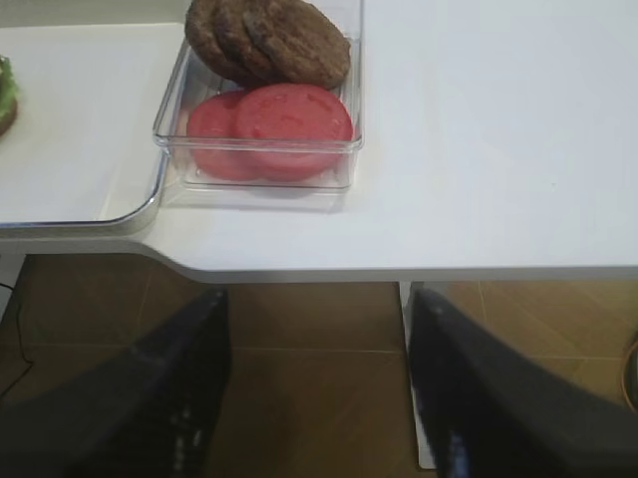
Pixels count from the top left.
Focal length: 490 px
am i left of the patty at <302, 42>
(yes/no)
No.

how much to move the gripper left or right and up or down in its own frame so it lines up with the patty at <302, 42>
1.3 centimeters left; 6.0 centimeters up.

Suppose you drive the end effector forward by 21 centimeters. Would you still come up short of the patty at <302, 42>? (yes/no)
Yes.

